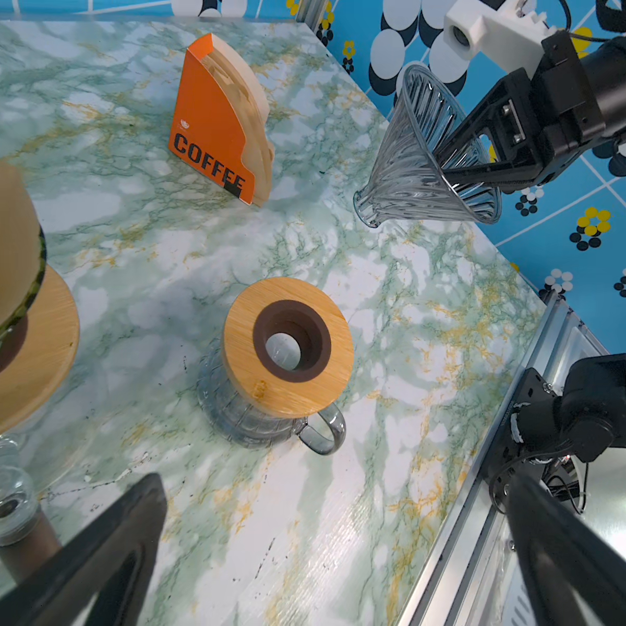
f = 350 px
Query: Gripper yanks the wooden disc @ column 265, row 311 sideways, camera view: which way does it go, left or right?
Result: Right
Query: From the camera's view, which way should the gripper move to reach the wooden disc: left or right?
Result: Left
